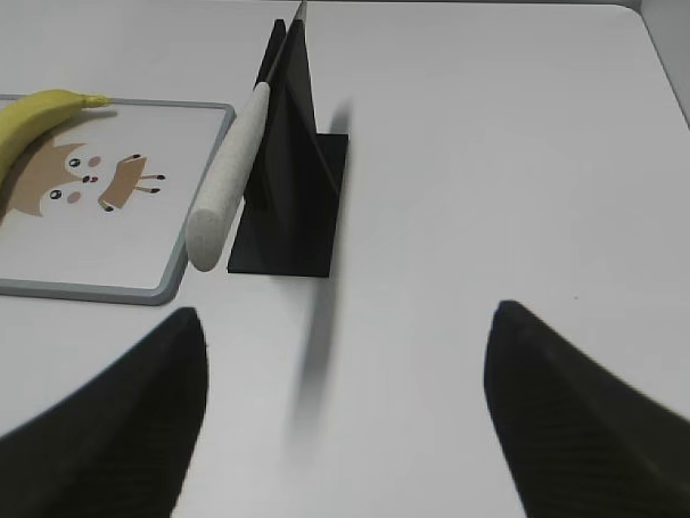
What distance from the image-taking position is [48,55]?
1.949ft

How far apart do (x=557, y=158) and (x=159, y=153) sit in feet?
1.132

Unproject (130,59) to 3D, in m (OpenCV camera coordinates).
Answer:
(-0.224, -0.208, 0.582)

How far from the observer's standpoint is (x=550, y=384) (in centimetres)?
9.0

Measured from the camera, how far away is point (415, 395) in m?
0.358

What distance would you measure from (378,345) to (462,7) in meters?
0.429

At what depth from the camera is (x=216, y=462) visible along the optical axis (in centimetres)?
34.2

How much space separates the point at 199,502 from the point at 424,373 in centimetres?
15.3

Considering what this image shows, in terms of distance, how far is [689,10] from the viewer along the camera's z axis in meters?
0.495

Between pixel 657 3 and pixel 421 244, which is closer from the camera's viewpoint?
pixel 421 244

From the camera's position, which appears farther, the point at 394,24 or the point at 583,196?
the point at 394,24

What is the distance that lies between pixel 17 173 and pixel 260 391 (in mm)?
301

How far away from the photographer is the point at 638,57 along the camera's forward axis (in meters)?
0.547

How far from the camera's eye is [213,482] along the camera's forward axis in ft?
1.099

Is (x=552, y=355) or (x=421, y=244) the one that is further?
(x=421, y=244)

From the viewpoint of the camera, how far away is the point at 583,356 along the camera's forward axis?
0.096 metres

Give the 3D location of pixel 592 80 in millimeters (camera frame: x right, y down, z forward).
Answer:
(238, -172, 531)

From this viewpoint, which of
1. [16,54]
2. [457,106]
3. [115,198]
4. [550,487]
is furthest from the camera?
[16,54]

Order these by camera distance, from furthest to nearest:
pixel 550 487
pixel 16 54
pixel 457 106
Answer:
pixel 16 54 → pixel 457 106 → pixel 550 487

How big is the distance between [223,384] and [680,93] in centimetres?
47.3

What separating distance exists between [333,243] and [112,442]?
35.5 cm

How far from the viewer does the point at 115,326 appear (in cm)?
40.0

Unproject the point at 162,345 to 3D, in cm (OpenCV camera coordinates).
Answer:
(-3.2, 1.5, 9.9)
